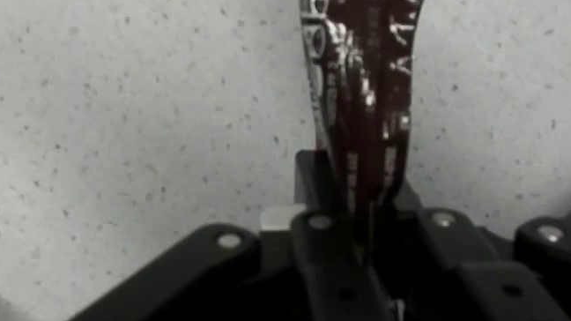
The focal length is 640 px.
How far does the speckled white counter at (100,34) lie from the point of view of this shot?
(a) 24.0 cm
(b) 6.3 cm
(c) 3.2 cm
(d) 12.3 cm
a
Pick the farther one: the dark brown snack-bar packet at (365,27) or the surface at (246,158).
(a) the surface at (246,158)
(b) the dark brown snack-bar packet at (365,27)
a
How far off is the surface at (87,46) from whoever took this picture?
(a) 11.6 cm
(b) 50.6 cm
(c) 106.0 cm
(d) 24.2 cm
d
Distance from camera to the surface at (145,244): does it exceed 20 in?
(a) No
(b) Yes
a
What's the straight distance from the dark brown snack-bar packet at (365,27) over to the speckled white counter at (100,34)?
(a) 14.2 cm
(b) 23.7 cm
a
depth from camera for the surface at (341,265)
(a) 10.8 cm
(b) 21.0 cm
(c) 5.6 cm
a
